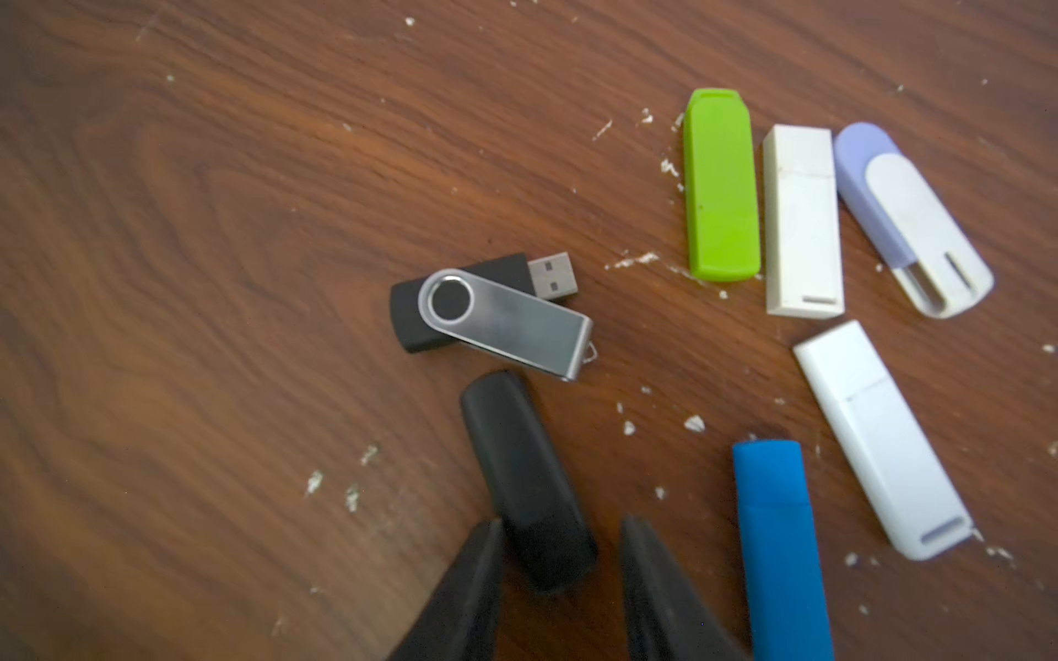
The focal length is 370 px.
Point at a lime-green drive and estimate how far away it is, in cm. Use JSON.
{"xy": [718, 136], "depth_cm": 11.7}
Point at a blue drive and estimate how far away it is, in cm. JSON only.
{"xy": [777, 524], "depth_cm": 9.2}
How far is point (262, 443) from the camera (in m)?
0.104
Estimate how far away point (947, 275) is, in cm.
10.8
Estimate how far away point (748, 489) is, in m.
0.097
